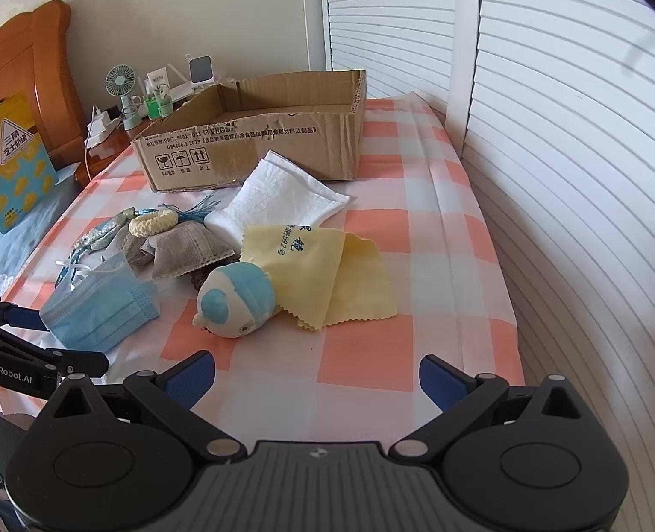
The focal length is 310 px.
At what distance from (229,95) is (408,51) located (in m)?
0.363

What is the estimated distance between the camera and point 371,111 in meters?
0.473

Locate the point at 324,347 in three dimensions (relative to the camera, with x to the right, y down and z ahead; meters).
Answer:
(-0.002, 0.050, 0.192)

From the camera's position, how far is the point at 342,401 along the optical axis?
0.167 m

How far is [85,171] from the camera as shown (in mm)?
624

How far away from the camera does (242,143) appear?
29.6cm

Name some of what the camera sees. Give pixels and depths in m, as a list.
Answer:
- yellow cloth (325,267): 0.204 m
- pink-and-white checked cloth (363,365): 0.182 m
- round blue-and-white plush toy (235,301): 0.175 m

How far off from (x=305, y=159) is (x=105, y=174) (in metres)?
0.362

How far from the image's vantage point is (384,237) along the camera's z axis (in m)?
0.260

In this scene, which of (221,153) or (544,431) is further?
(221,153)

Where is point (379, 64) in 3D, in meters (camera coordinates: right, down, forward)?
(0.129, -0.493, 0.657)

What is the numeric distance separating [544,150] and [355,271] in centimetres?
27.1

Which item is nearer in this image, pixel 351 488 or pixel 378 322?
pixel 351 488

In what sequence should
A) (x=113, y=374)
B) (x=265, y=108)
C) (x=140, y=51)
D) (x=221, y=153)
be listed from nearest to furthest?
(x=113, y=374) < (x=221, y=153) < (x=265, y=108) < (x=140, y=51)

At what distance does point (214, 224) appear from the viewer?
0.263 m

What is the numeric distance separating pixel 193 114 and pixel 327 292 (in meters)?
0.385

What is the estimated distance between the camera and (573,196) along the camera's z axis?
0.855 ft

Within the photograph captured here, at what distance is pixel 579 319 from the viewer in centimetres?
28.1
